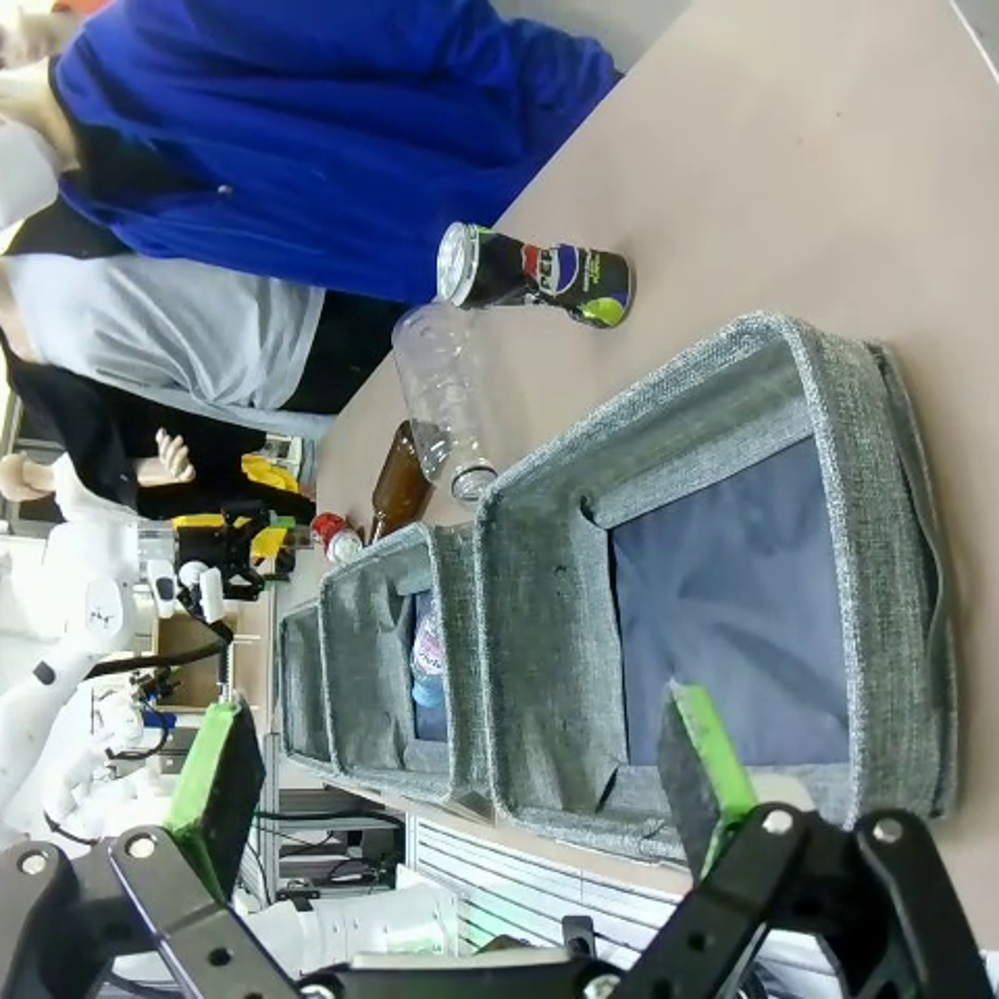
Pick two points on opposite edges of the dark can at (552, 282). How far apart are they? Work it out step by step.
Physical size ≈ 13.7 cm
Endpoints: (439, 260), (631, 298)
Size in pixels = √((631 − 439)² + (298 − 260)²) = 196 px
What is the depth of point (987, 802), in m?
0.237
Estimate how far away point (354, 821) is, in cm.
237.1
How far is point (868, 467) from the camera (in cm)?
25.3
